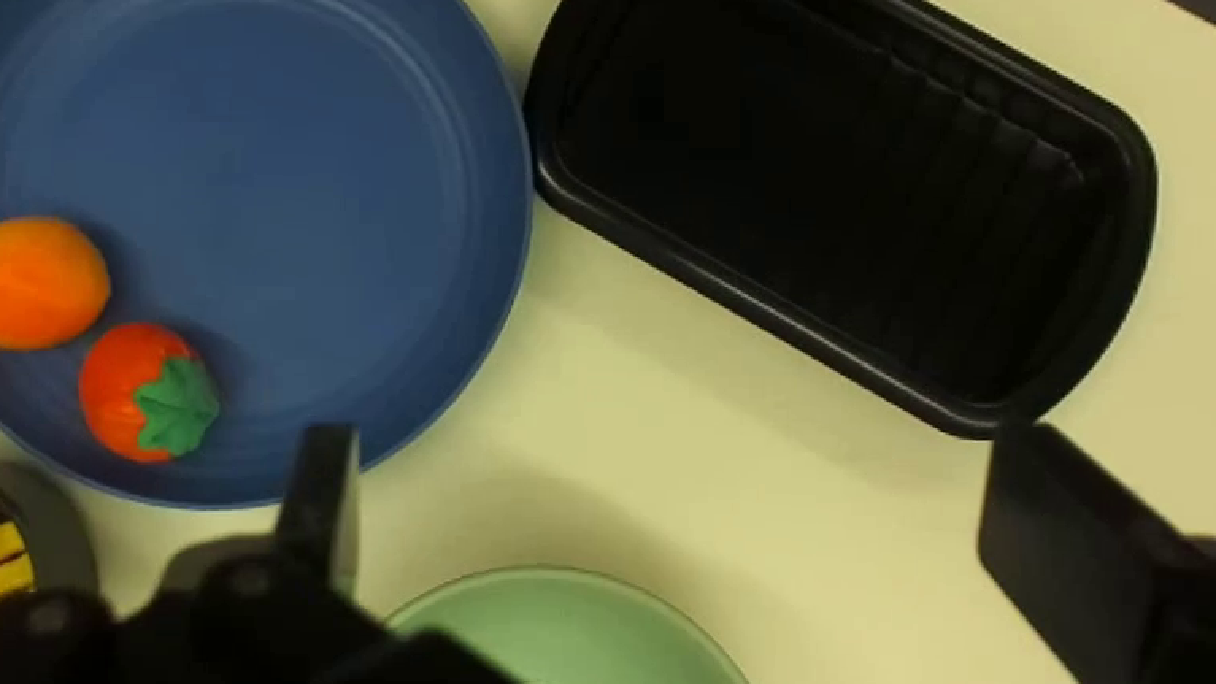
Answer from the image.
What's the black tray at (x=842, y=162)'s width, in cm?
15.5 cm.

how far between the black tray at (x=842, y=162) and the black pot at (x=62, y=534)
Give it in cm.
35.8 cm.

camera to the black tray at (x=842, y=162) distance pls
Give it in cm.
49.9 cm.

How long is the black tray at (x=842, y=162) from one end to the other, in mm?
261 mm.

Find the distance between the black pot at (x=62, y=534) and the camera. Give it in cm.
46.1 cm.

